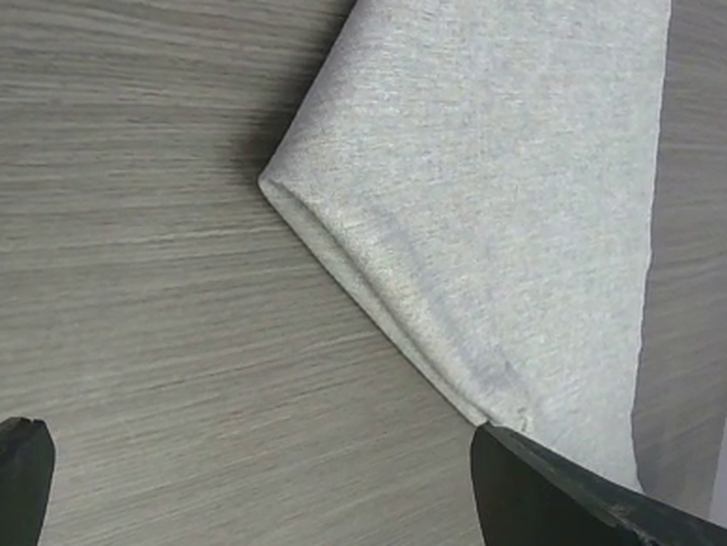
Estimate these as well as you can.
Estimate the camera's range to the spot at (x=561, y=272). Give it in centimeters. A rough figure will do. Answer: Close to 45cm.
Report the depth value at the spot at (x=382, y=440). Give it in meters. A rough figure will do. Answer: Roughly 0.36m from the viewpoint.
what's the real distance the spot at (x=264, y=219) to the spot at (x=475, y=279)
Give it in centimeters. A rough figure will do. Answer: Somewhere around 14cm.
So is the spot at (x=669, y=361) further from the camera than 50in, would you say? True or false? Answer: False
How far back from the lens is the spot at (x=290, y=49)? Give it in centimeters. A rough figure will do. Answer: 29cm from the camera.
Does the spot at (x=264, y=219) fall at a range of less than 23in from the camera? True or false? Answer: True
